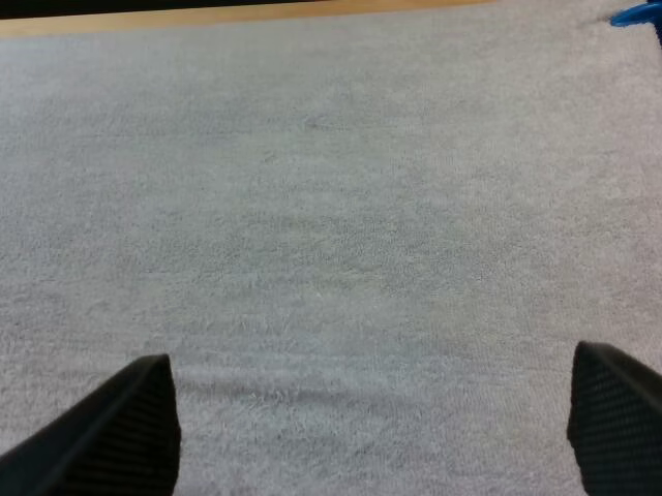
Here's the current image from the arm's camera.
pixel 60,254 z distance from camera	47.9 cm
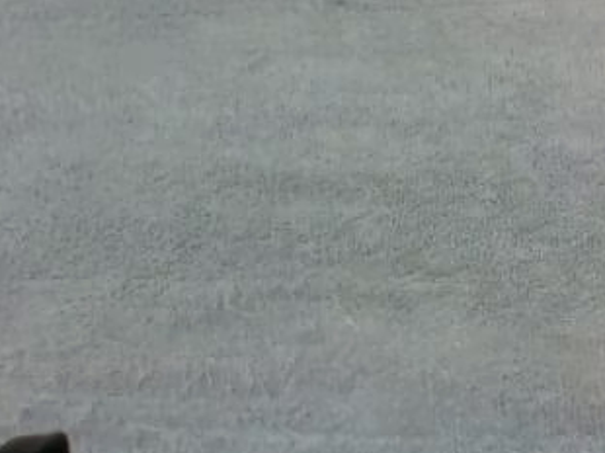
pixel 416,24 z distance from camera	52.4 cm
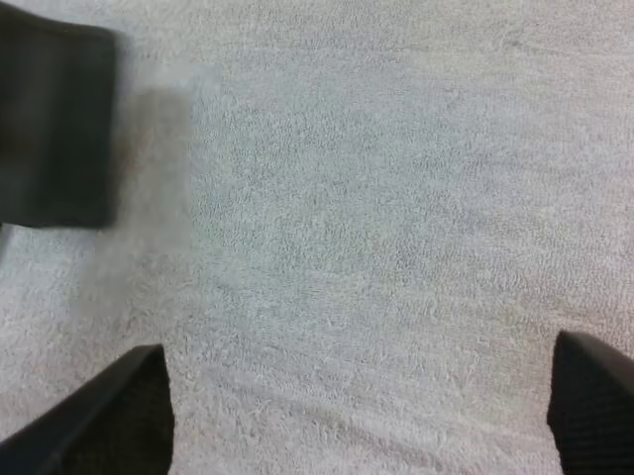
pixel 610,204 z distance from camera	33.3 cm
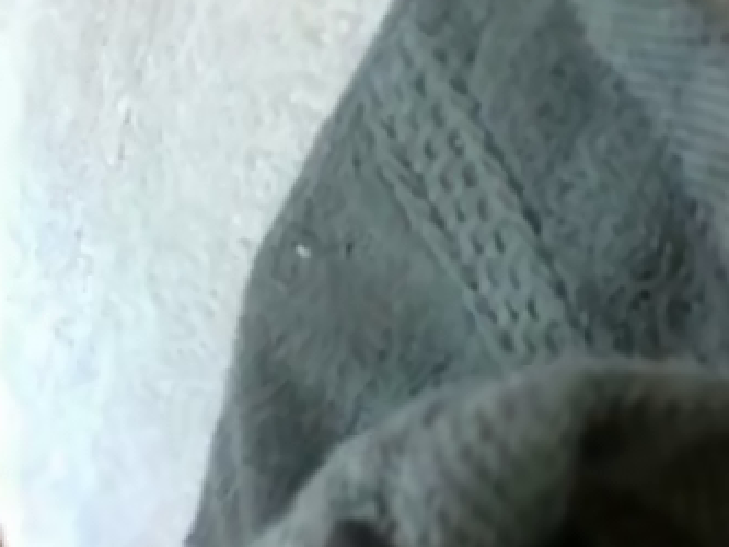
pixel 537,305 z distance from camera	18.0 cm
